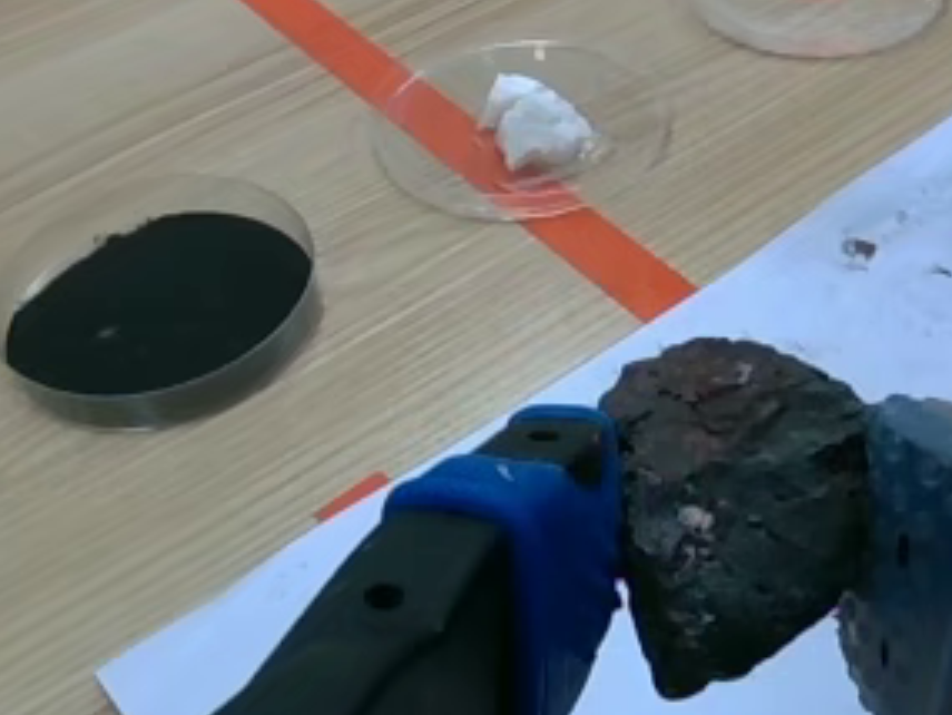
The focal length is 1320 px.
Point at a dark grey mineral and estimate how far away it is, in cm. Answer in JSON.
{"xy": [746, 446], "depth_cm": 13.9}
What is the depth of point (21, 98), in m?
0.43
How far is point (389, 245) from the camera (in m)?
0.37
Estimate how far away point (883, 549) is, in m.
0.14
